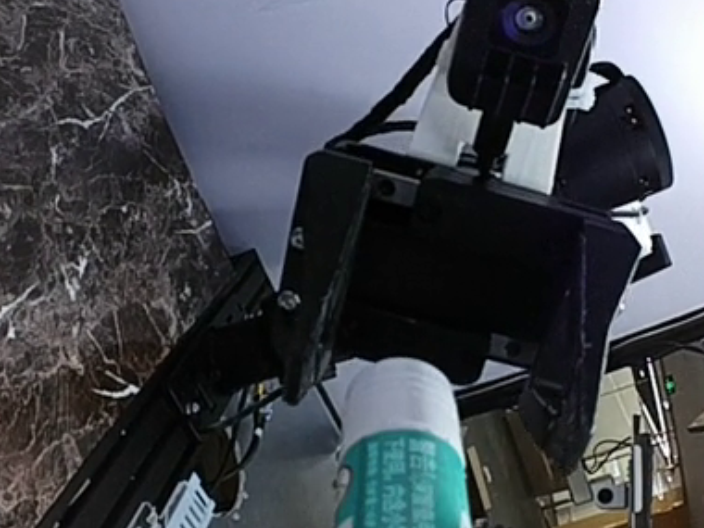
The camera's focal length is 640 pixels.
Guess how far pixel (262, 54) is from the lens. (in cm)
71.8 centimeters
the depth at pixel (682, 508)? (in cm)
500.9 centimeters
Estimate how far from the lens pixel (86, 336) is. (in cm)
45.2 centimeters
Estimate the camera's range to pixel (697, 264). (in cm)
72.7 centimeters
